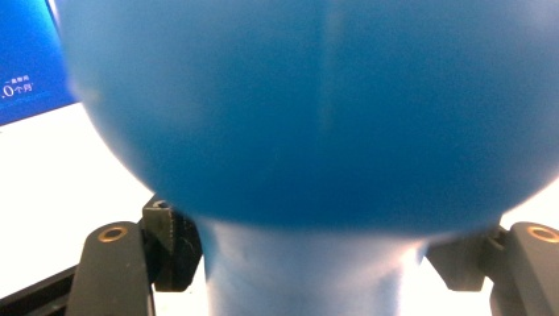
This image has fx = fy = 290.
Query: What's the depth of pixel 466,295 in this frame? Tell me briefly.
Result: That's 148 mm.
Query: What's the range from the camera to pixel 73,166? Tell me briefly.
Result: Close to 232 mm.
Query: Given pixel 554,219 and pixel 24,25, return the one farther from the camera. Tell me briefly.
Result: Pixel 24,25, I'd say.
